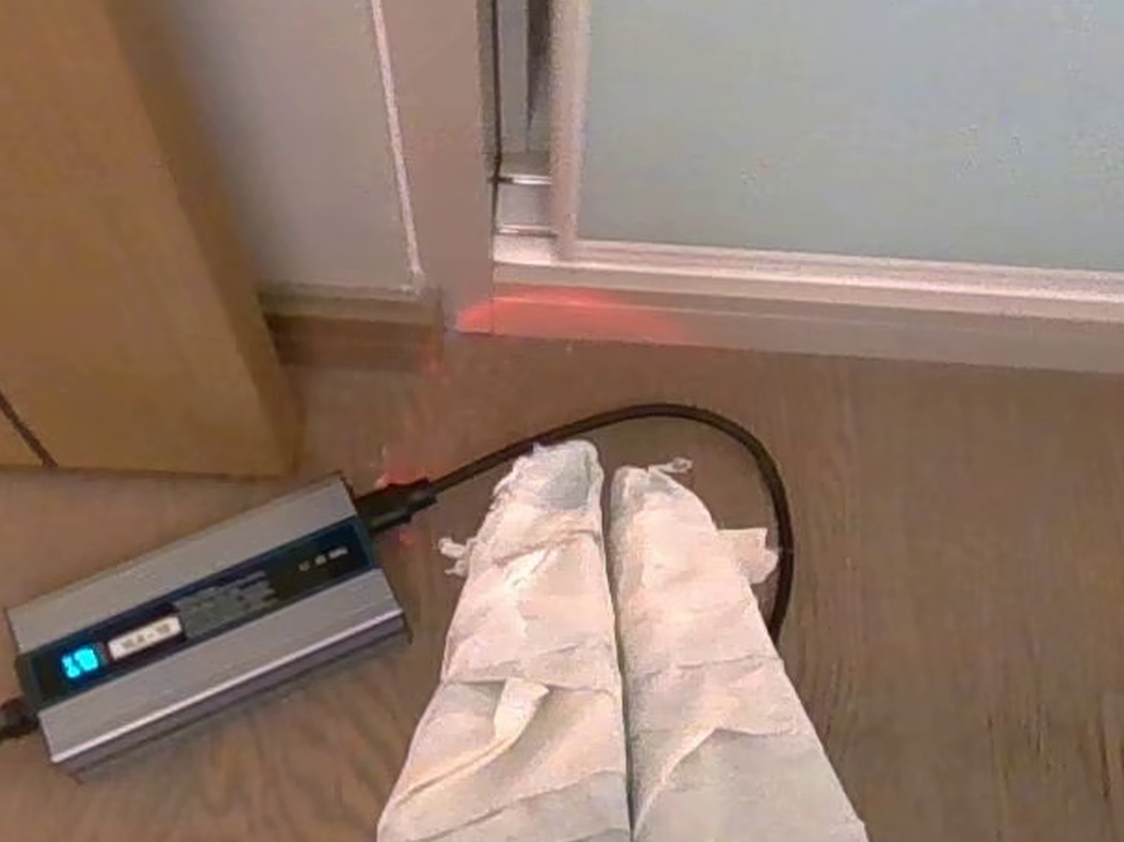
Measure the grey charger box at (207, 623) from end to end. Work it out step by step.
Actual span ≈ 22.6 cm
Edge pixels: (28, 698), (376, 554)
Apparent span = √((376 − 28)² + (698 − 554)²) = 377 px
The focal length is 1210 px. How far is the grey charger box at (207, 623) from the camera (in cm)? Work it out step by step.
Depth = focal length × actual span ÷ apparent span = 1210 × 22.6 ÷ 377 = 72.5 cm
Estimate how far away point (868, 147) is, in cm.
70.9
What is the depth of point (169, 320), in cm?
65.3
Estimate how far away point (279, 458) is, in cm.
79.5
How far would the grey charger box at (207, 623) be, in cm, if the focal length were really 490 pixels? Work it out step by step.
Depth = focal length × actual span ÷ apparent span = 490 × 22.6 ÷ 377 = 29.4 cm
